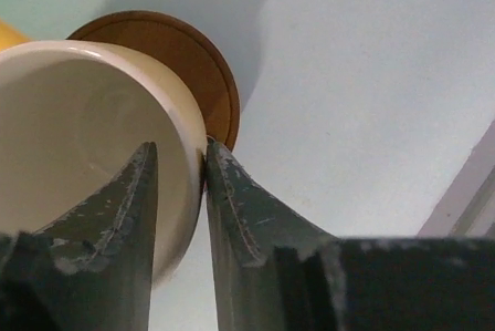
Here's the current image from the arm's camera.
### Range to the cream mug? Reply in plain English.
The camera sees the cream mug at a depth of 177 millimetres.

### What left-right shift would put the TCP in line with the cream mug? Reply in plain English.
The left-right offset of the cream mug with respect to the end effector is 48 millimetres to the left.

